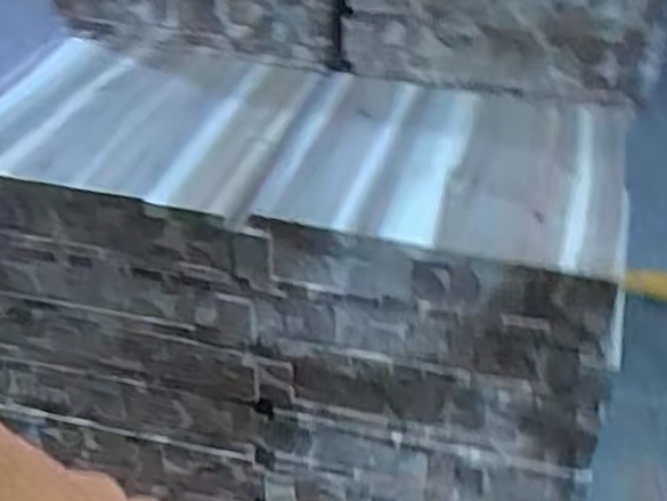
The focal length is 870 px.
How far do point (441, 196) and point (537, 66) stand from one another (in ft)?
0.881

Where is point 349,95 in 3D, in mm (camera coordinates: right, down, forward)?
(23, -213, 1187)

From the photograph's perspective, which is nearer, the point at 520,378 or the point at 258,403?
the point at 520,378

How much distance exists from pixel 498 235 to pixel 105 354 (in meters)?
0.520

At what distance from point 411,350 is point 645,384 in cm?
102.6

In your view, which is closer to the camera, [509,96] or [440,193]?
[440,193]

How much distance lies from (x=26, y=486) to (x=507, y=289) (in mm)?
658

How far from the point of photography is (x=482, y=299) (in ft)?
3.012

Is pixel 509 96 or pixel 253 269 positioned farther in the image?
pixel 509 96

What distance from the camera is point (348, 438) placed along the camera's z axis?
43.67 inches

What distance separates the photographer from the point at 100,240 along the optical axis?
0.993m

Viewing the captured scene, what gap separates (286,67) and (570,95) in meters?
0.388

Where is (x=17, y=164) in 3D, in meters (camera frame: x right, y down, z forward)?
(-0.347, -0.096, 0.996)

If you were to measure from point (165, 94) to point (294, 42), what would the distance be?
192 mm

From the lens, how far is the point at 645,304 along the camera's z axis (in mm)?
2057

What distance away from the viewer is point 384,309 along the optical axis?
972 millimetres

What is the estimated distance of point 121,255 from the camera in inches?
39.43

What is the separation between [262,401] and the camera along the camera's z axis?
110.5cm

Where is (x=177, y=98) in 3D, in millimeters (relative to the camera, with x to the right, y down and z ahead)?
(-194, -191, 1106)

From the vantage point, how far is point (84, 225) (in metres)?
0.993

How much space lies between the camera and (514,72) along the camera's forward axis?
1141mm
